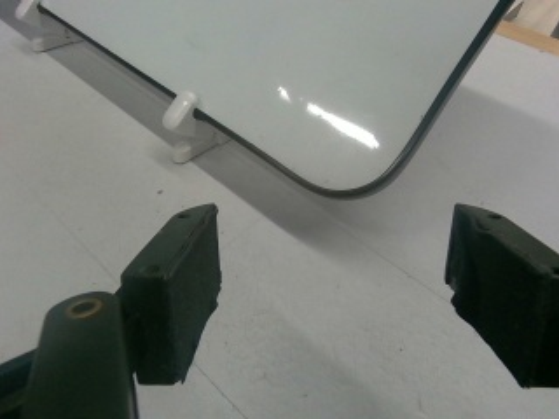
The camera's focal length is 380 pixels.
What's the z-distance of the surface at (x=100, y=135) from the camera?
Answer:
23 cm.
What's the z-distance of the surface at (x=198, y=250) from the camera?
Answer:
8 cm.
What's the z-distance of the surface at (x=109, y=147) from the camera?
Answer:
23 cm.
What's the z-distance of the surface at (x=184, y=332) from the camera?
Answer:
8 cm.
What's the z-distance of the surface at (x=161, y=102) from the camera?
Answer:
25 cm.
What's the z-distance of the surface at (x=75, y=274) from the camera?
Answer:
17 cm.
